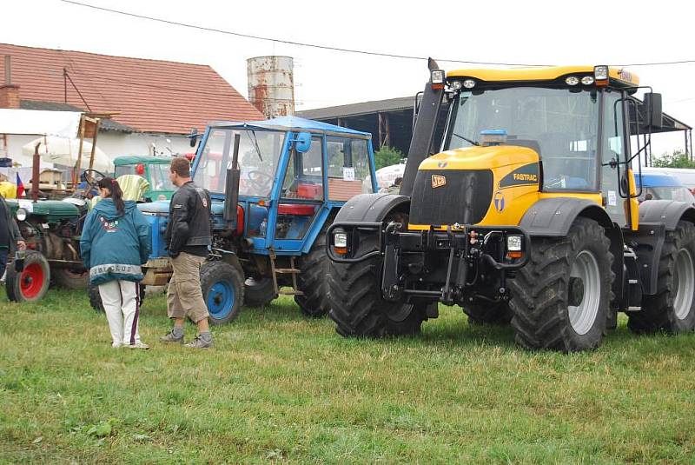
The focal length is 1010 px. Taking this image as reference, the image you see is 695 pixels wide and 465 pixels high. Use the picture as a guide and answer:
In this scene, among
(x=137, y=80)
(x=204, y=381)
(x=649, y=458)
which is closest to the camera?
(x=649, y=458)

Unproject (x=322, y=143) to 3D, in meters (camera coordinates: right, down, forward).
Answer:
(-0.30, -1.08, 12.25)

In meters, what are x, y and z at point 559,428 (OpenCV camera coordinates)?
(1.29, 1.20, 6.15)

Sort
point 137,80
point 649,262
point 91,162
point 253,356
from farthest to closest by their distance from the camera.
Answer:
point 137,80 → point 91,162 → point 649,262 → point 253,356

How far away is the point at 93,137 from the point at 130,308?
8171mm

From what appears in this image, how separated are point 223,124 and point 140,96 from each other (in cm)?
2416

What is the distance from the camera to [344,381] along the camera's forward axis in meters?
7.43

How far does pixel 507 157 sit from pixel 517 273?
43.8 inches

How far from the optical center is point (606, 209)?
9.78 meters

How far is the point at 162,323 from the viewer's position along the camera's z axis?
10.8 m

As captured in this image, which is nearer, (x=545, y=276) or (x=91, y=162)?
(x=545, y=276)

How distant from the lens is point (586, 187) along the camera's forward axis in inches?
376

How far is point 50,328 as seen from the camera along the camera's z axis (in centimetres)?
1028

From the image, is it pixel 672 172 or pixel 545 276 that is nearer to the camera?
pixel 545 276

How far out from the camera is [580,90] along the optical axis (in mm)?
9750

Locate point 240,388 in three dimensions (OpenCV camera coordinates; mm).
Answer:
(-751, 1095, 7062)

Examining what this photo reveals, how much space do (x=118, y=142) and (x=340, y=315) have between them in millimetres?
23646

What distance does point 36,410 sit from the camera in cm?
625

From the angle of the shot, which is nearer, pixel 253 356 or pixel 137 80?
pixel 253 356

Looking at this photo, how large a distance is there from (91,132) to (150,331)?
8150 mm

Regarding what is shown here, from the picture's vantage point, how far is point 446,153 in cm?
969

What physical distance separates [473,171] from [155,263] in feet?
12.9

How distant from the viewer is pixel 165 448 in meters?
5.52
